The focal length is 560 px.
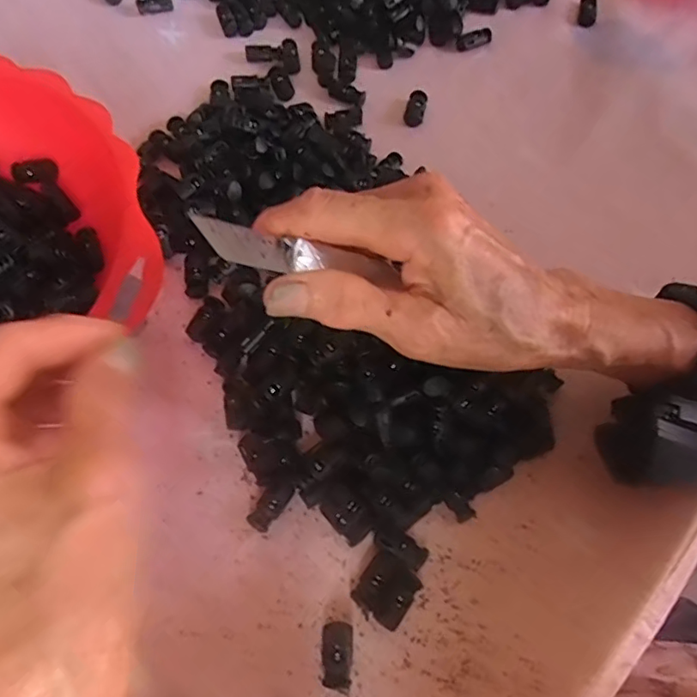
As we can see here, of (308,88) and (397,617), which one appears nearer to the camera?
(397,617)

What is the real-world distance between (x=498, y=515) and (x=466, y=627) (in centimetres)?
5.7

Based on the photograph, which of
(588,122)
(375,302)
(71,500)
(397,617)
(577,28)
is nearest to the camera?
(71,500)

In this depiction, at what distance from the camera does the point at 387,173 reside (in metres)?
0.376

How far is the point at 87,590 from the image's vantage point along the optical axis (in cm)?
14.3

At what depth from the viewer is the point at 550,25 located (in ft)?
1.498

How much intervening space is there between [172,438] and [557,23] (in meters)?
0.439

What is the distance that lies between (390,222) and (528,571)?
0.630ft

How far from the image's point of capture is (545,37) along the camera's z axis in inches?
17.79

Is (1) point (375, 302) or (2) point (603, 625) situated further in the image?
(2) point (603, 625)

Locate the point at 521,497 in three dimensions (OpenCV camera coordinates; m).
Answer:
(0.092, 0.079, 0.299)

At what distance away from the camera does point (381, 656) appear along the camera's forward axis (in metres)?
0.266

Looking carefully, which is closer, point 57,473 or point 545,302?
point 57,473

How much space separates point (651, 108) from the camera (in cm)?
41.0

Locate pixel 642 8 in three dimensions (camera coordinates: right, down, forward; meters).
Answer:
(0.243, -0.281, 0.463)

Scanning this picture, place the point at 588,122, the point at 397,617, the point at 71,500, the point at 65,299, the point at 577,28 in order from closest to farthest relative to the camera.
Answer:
the point at 71,500 < the point at 397,617 < the point at 65,299 < the point at 588,122 < the point at 577,28

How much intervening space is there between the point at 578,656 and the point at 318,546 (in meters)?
0.134

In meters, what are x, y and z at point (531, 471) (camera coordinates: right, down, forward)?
(0.100, 0.067, 0.306)

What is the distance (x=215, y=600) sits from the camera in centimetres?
27.3

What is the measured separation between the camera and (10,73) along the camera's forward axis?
322 mm

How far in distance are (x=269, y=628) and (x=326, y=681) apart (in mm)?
35

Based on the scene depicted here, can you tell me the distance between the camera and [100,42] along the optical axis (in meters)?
0.434

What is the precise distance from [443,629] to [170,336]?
0.216 m
